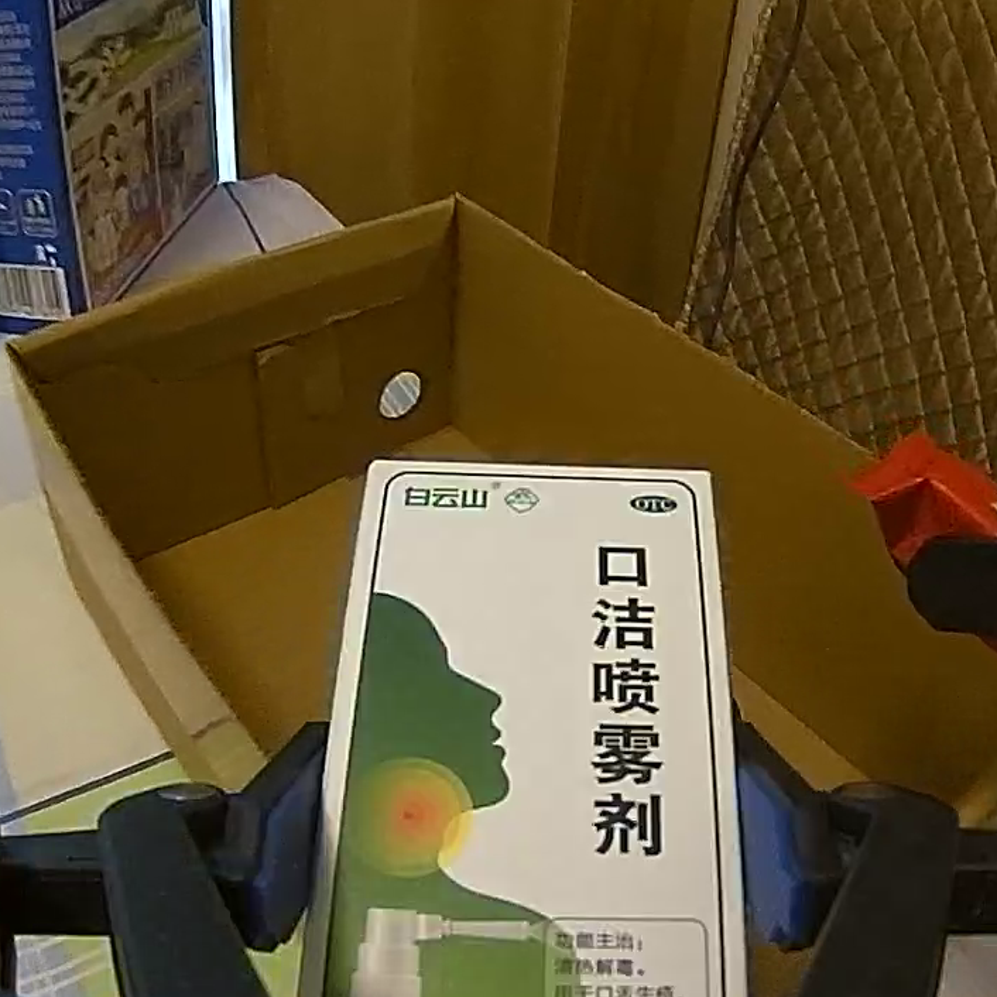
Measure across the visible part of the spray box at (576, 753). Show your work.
Real size ≈ 5.3 cm
Edges: (327, 759), (731, 750)
Size in the image = √((731 − 327)² + (759 − 750)²) = 404 px
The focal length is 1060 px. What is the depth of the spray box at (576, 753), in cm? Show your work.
Depth = focal length × real size / size in the image = 1060 × 5.3 / 404 = 13.9 cm
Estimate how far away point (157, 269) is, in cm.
65.4
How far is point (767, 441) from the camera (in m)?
0.372
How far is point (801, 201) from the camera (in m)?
0.875
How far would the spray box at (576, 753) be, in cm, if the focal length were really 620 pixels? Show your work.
Depth = focal length × real size / size in the image = 620 × 5.3 / 404 = 8.1 cm
